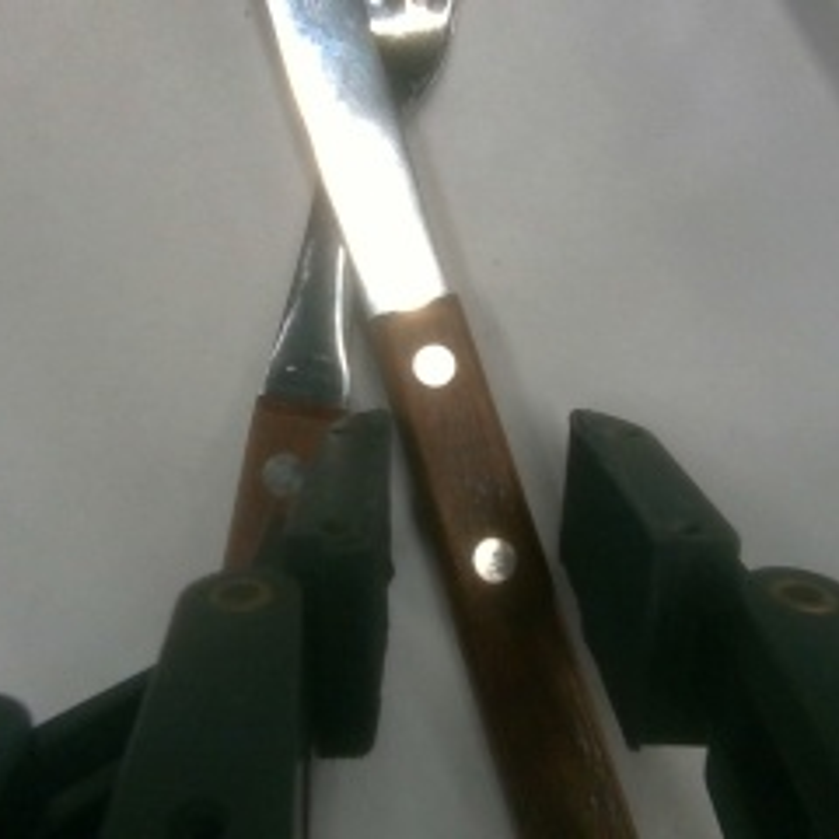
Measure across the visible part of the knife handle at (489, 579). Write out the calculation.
Real size ≈ 1.4 cm
Edge pixels: (447, 594), (544, 562)
Apparent size = √((544 - 447)² + (594 - 562)²) = 102 px
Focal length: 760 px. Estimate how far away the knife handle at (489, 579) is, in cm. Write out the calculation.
Distance from the camera = focal length × real size / apparent size = 760 × 1.4 / 102 = 10.4 cm
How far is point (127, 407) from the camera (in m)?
0.118
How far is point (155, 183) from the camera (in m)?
0.120
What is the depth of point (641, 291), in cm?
11.6
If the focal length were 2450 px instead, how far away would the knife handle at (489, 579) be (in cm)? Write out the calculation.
Distance from the camera = focal length × real size / apparent size = 2450 × 1.4 / 102 = 33.6 cm
